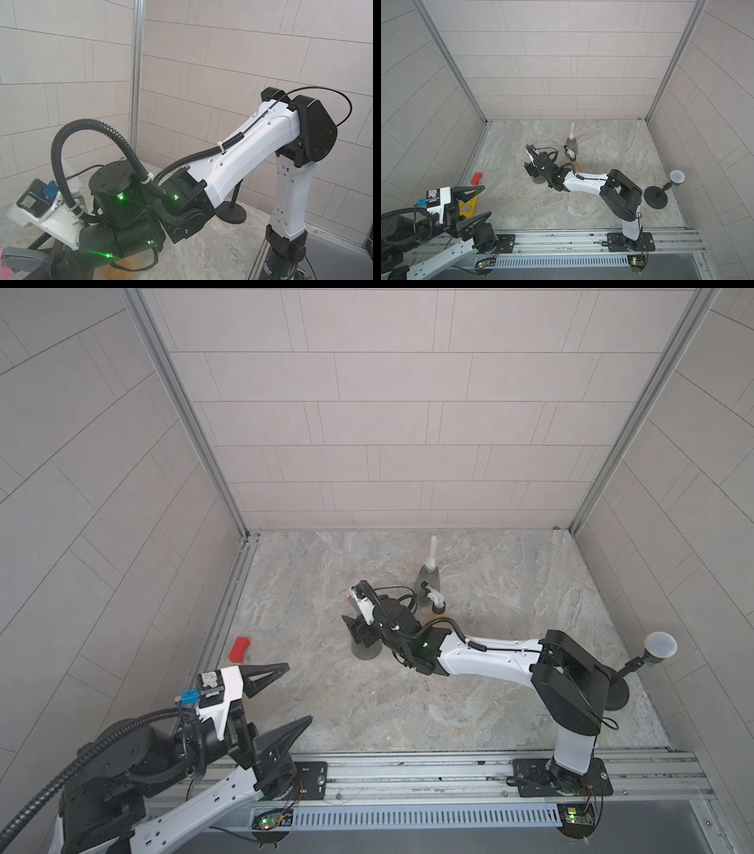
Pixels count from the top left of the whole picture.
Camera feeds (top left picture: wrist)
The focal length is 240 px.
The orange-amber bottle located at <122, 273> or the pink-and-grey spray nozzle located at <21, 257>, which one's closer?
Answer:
The pink-and-grey spray nozzle
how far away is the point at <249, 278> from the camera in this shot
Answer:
55.4 cm
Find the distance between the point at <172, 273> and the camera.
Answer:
53.3 cm
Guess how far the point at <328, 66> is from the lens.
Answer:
72.5 cm
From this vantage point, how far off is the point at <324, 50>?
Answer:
72.3 cm
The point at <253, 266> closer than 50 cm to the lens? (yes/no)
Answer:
No
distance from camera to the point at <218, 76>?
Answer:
88.2 cm
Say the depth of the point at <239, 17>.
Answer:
81.5 cm
